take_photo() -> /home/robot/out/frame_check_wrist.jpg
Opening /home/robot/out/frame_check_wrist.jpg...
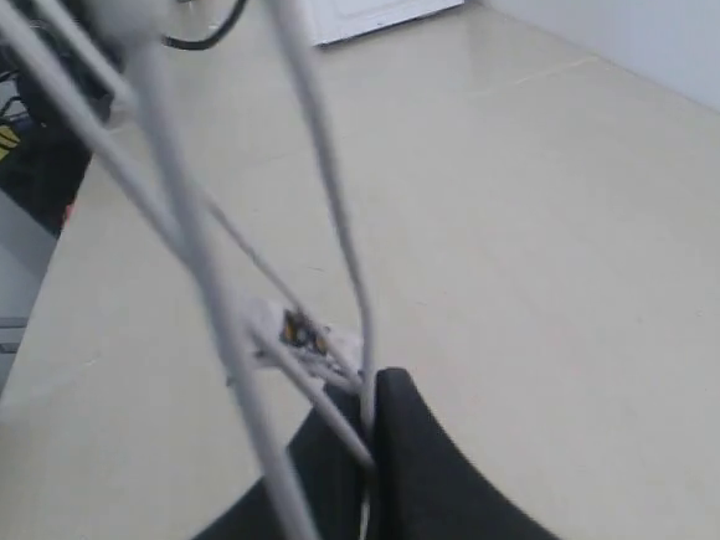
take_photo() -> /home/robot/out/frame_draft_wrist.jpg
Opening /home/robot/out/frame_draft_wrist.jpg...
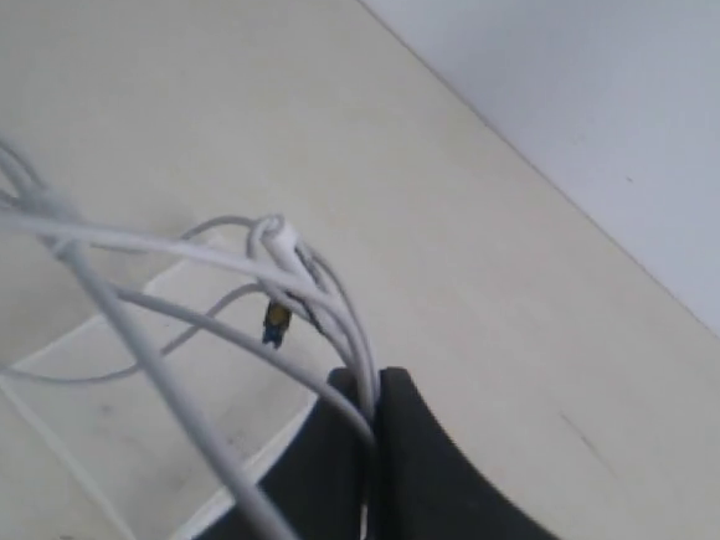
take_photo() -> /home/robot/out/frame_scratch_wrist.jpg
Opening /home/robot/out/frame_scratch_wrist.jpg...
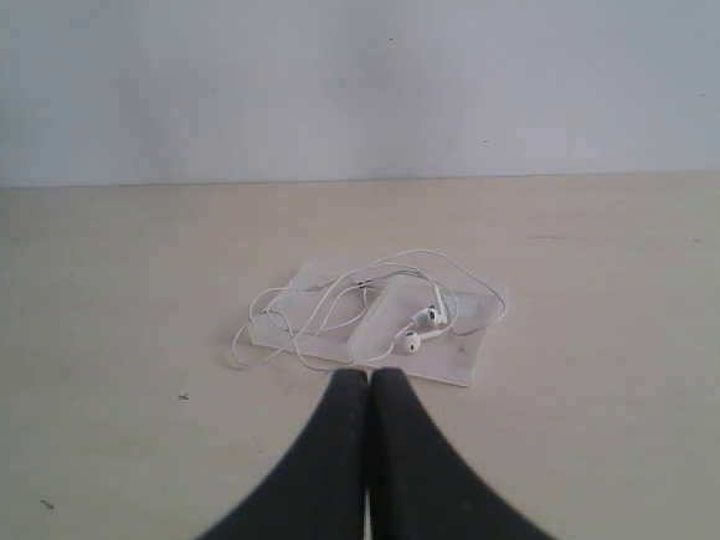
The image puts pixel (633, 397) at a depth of 39.4 cm.
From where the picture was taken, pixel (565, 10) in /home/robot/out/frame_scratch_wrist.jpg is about 57.4 cm away.
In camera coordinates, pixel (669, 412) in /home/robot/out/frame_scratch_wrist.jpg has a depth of 37.9 cm.
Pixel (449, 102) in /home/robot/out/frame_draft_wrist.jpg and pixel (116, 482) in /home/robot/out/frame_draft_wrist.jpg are 31.7 cm apart.
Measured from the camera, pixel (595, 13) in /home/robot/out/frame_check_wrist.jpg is 77.9 cm away.
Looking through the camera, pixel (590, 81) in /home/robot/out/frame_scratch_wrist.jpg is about 60.6 cm away.
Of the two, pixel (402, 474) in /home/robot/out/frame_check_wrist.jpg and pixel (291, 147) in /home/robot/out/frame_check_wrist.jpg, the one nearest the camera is pixel (402, 474) in /home/robot/out/frame_check_wrist.jpg.
